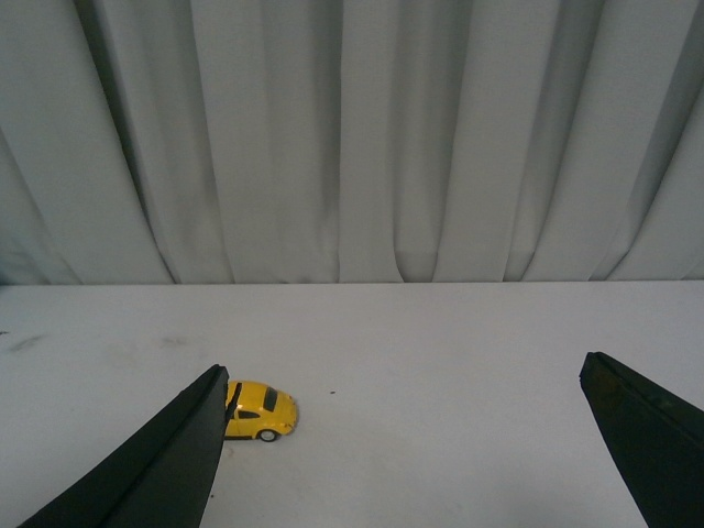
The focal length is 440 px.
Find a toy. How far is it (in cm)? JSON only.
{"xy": [265, 415], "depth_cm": 35.6}
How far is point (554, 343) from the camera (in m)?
0.49
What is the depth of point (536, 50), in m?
0.40
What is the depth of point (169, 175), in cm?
48.8
